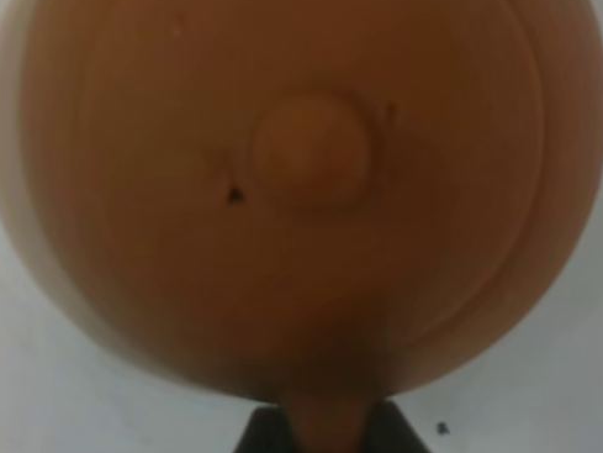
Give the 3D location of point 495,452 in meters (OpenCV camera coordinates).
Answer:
(0.047, 0.055, 0.182)

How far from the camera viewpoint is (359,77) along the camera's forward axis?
0.458ft

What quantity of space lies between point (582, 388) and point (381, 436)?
0.099 meters

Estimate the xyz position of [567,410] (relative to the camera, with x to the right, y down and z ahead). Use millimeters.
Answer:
(65, 45, 182)

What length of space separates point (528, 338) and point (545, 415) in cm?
2.0

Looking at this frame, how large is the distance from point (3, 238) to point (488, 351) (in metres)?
0.115

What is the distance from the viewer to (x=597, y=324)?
0.588 ft

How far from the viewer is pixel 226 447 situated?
0.584ft

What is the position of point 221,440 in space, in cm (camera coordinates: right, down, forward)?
(-1.9, 5.1, 17.8)

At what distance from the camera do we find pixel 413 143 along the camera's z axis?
0.143m

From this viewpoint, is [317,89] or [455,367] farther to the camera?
[455,367]

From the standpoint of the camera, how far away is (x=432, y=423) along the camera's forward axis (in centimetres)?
18.0

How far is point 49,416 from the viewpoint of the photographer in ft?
0.571

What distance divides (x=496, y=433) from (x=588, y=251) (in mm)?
49

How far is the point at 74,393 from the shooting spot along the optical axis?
6.84 inches

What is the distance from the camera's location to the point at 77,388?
174 millimetres

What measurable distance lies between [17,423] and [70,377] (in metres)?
0.017

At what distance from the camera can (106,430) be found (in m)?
0.175

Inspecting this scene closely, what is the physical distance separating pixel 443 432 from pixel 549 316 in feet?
0.124
